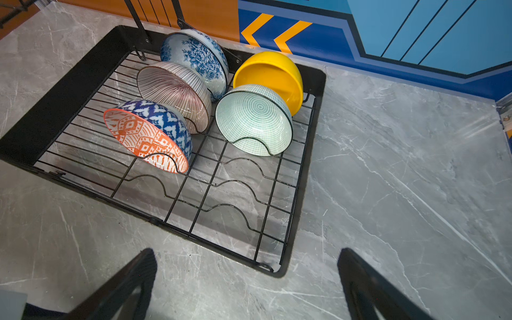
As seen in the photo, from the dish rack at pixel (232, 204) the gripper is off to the right.
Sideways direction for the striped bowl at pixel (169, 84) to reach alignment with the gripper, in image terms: right.
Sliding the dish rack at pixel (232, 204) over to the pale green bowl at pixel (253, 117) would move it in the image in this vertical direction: up.
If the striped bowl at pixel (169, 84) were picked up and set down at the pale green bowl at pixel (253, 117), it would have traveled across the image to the right.
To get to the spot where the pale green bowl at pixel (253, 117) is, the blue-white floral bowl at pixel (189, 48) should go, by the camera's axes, 11.3 cm right, 11.9 cm down and 2.3 cm back.
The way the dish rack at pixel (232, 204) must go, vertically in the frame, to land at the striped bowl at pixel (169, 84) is up.
